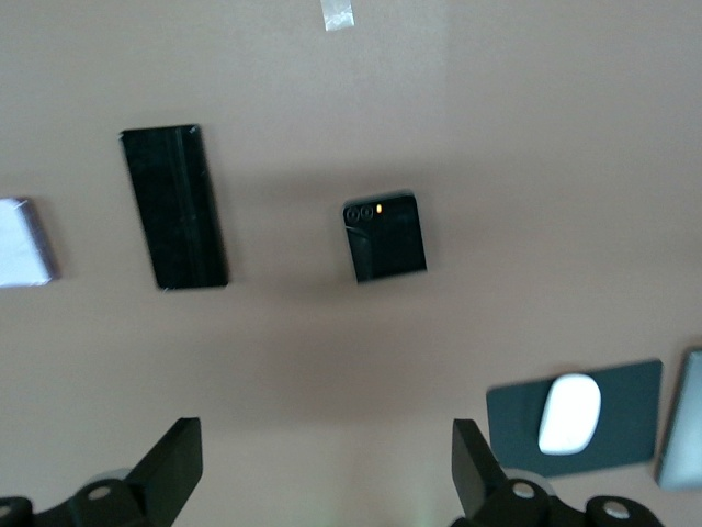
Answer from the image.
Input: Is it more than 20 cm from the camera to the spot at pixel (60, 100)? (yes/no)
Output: Yes.
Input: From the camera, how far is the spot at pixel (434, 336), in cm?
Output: 46.6 cm.
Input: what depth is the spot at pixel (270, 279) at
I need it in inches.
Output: 17.2 in.
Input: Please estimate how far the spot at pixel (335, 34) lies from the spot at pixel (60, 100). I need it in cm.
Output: 24.8 cm.
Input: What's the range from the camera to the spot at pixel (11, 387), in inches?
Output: 18.9 in.
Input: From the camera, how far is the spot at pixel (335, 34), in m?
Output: 0.355 m.
